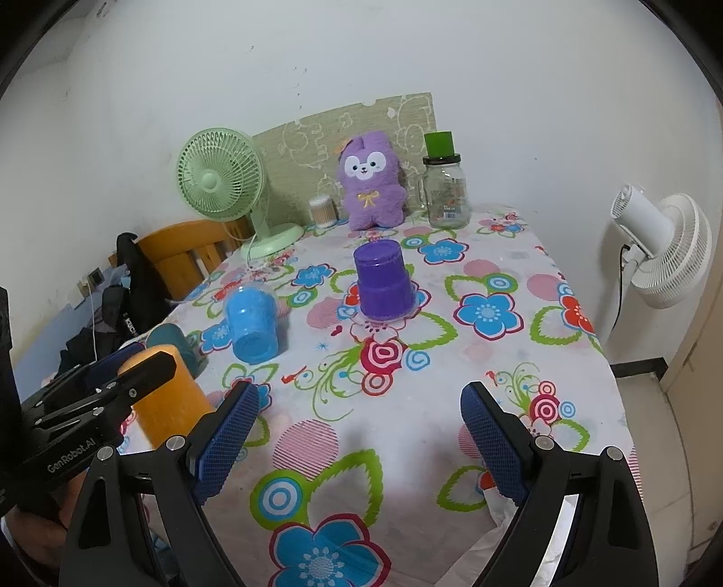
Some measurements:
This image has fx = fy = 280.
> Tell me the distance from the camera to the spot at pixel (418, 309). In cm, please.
32.9 cm
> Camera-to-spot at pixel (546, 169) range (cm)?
48.0 cm
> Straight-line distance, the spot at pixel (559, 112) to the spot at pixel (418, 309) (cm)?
58.9 cm
